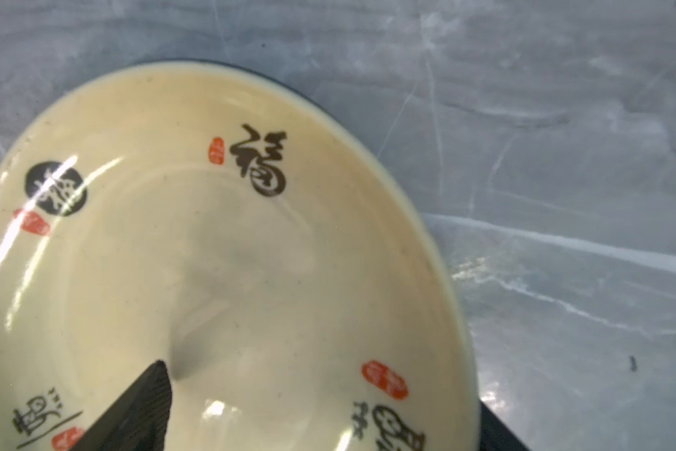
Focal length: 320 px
How far would my fingertips travel in a straight line to get to the lettered plate at (x=203, y=242)?
That's about 4.8 centimeters.

